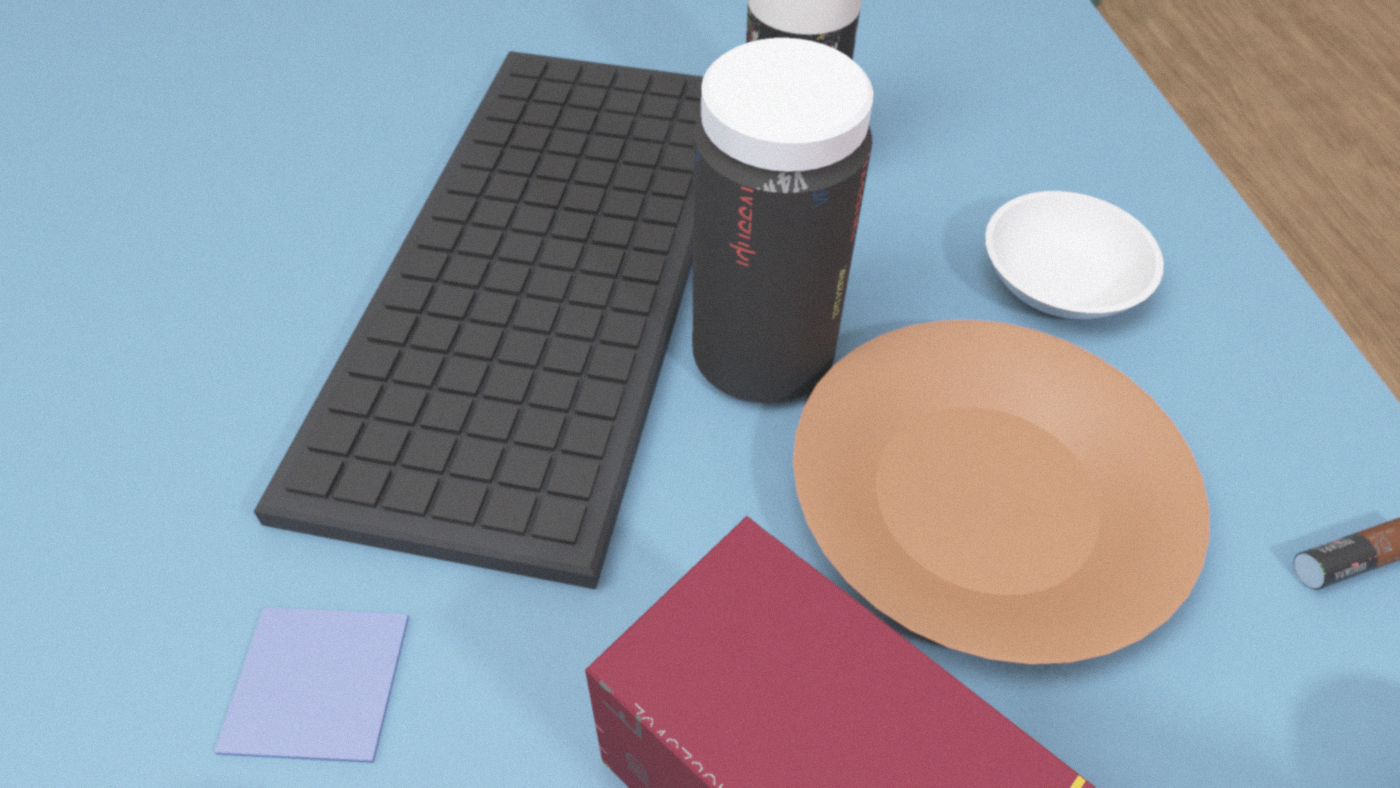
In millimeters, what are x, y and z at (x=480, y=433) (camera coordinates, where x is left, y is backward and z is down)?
(85, -395, 15)

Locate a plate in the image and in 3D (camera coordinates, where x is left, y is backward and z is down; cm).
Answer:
(1001,491), at (-11.7, -39.7, 3.8)

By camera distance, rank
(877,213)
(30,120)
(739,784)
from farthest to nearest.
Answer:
(30,120)
(877,213)
(739,784)

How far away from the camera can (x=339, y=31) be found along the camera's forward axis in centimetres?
59.3

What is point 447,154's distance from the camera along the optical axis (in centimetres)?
52.5

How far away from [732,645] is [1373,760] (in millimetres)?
227

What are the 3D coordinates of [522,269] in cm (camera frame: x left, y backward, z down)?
(7.8, -45.1, -5.5)

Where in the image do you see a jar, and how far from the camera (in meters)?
(776, 214), 0.340 meters

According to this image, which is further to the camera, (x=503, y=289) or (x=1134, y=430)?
(x=503, y=289)

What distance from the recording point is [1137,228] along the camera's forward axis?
0.465 m

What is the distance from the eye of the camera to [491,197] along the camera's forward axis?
48.2 centimetres

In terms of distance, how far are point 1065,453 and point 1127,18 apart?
213.2cm

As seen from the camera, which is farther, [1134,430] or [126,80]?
[126,80]

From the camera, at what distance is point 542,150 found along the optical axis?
1.654 feet

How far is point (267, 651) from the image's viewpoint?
354 mm

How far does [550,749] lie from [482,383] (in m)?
0.149

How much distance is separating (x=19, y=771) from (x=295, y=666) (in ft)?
0.290

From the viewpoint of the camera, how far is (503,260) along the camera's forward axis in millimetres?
457

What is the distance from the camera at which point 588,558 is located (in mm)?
366
